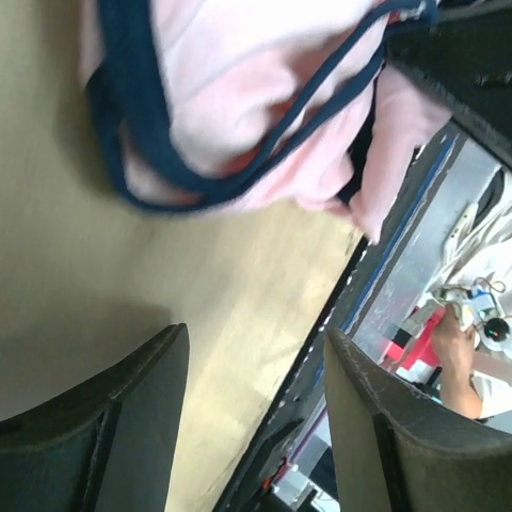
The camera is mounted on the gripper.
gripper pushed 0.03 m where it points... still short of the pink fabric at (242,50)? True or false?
false
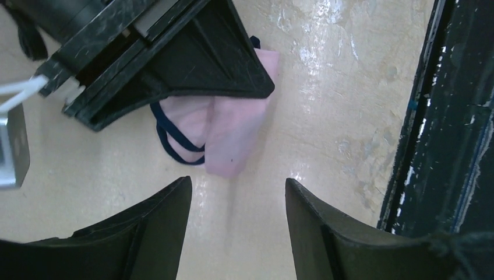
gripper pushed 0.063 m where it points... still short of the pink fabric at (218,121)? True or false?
false
